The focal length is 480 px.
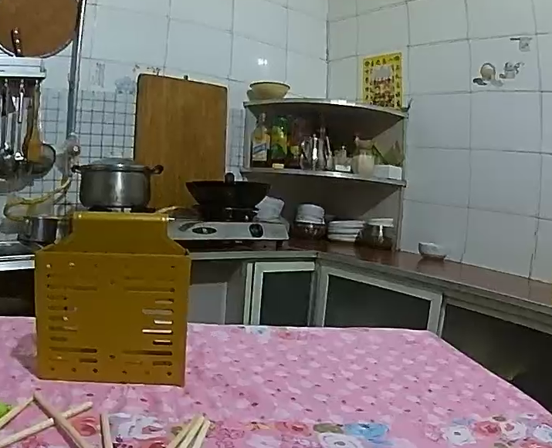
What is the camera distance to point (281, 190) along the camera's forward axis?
228.9 centimetres

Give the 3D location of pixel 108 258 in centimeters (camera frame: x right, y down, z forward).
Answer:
(-15.5, 2.9, 42.3)

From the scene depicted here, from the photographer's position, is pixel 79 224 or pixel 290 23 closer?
pixel 79 224

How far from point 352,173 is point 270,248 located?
606 millimetres

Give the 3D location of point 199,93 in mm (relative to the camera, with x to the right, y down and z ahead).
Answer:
(-316, -582, 2029)

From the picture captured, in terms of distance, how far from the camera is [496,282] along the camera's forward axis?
55.66 inches

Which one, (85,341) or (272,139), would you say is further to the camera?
(272,139)

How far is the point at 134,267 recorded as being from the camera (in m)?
0.429

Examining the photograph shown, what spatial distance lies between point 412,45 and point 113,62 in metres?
1.331

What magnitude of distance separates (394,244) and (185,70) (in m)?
1.201

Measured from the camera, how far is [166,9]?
6.307 ft

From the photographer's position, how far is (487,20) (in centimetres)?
178.1

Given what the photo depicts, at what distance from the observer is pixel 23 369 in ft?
1.391

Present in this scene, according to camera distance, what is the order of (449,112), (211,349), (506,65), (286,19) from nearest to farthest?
(211,349) → (506,65) → (449,112) → (286,19)

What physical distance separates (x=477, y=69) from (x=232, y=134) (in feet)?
3.725

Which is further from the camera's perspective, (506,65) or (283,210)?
(283,210)

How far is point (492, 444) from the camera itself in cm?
36.5

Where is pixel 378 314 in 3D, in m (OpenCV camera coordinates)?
(0.344, 0.291, 1.539)

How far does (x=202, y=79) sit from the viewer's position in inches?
81.00

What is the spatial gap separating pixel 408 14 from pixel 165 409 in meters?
2.224

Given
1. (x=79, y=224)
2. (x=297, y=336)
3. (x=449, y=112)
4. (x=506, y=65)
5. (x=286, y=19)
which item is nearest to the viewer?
(x=79, y=224)

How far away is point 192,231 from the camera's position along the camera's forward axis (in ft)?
4.913

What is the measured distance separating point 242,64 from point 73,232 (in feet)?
6.135
